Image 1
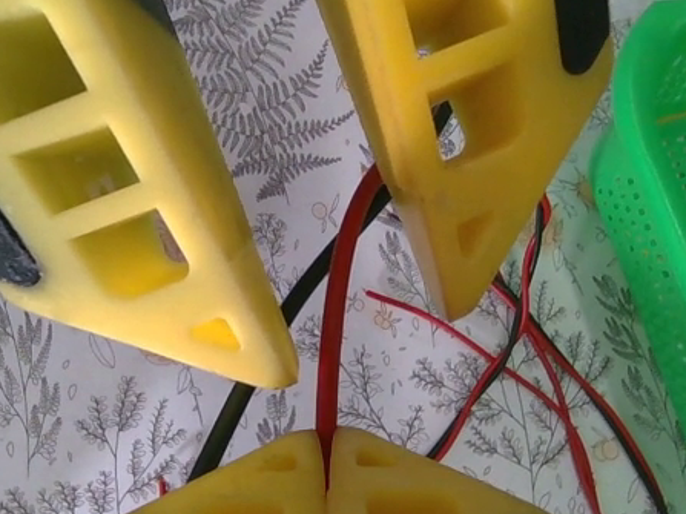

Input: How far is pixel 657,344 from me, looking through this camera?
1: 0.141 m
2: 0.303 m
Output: 2
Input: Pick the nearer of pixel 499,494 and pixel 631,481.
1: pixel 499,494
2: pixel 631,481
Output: 1
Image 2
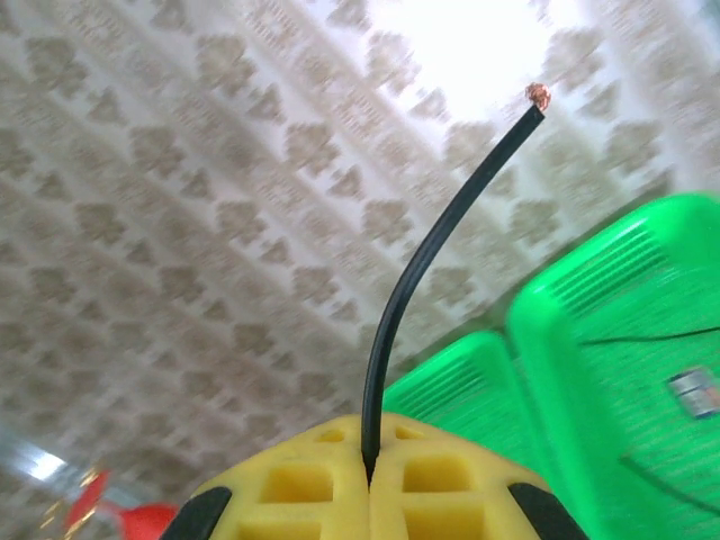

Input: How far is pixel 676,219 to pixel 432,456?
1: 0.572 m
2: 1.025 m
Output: 1
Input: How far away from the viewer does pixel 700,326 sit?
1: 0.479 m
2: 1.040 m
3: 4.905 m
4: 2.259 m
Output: 1
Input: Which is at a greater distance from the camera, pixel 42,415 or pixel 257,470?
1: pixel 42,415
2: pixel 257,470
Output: 1
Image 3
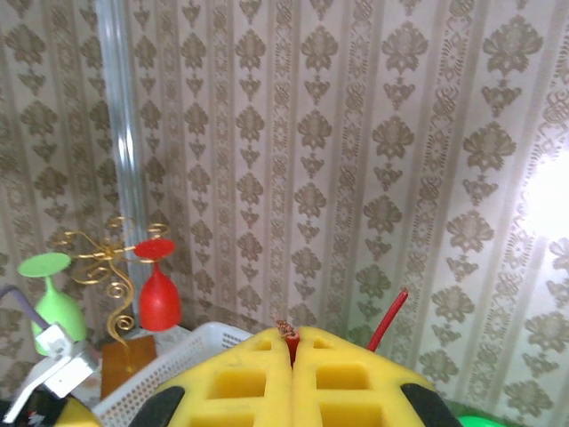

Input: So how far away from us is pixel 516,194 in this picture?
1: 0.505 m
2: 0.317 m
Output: 1
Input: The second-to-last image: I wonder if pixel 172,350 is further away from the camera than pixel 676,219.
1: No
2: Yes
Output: 2
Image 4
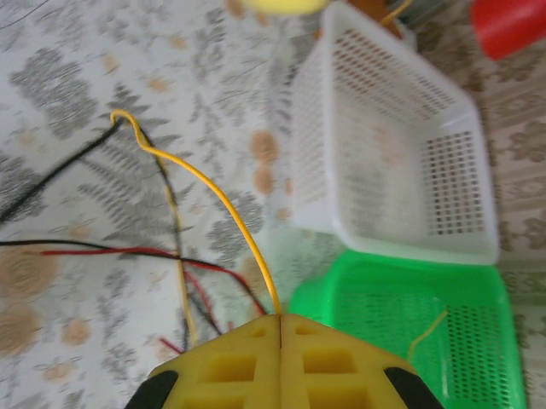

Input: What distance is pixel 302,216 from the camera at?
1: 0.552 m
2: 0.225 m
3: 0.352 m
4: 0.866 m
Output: 3
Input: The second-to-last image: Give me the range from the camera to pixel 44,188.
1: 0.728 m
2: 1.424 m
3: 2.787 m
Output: 1
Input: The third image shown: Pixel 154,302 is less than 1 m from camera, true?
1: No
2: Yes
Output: 2
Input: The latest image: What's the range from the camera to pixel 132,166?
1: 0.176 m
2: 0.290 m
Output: 2
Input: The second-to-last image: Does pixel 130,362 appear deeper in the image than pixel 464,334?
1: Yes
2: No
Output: 1
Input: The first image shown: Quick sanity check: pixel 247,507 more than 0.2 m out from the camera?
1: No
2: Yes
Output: 1
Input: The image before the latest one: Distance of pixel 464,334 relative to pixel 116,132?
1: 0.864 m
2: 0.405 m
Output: 1
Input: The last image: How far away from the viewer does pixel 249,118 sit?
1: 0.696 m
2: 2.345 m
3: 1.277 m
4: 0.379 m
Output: 4
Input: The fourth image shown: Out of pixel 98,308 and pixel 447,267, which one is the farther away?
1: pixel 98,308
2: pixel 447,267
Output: 2
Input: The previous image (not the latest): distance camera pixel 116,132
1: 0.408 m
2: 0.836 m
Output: 2
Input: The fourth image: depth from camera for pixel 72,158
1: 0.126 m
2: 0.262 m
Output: 2
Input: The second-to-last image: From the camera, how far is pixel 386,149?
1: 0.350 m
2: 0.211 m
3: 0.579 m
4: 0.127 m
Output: 3
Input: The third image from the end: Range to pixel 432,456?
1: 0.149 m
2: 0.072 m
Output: 2
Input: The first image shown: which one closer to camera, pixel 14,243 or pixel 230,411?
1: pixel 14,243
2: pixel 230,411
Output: 1
